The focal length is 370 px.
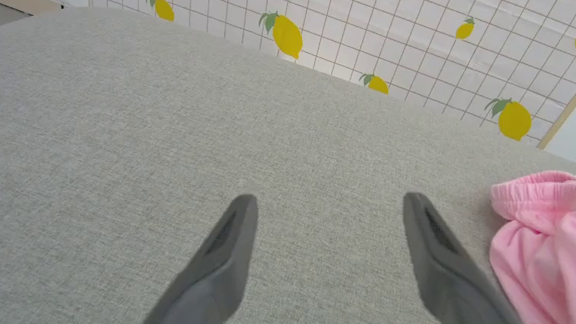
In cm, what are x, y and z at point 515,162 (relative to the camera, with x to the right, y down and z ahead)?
(21.5, -0.1, 33.9)

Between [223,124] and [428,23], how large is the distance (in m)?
0.64

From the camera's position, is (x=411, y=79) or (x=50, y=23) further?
(x=411, y=79)

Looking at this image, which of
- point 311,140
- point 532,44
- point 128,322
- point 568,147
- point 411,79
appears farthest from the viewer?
point 568,147

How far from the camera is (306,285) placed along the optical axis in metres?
0.19

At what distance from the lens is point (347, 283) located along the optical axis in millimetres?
194

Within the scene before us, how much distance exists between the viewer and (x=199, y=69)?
0.35 metres

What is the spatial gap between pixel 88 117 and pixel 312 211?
0.544ft

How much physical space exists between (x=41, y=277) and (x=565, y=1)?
0.87m

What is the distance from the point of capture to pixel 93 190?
0.707 feet

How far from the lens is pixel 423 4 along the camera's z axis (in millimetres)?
749

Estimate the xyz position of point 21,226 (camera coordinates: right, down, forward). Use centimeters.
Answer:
(-13.3, 3.3, 19.2)

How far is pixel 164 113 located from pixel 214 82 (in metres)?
0.07

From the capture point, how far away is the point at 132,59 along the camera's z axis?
34.2 cm

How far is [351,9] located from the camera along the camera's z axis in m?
0.80

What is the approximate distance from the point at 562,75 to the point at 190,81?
2.486ft

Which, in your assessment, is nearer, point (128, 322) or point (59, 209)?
point (128, 322)

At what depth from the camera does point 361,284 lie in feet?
0.64

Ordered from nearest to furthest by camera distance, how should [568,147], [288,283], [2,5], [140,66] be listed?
[288,283] → [140,66] → [568,147] → [2,5]

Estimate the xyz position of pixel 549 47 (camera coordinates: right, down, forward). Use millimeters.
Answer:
(516, -229, 707)

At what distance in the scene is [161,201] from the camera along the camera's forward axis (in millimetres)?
216

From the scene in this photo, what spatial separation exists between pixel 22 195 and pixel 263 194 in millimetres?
129

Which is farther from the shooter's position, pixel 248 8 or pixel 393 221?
pixel 248 8
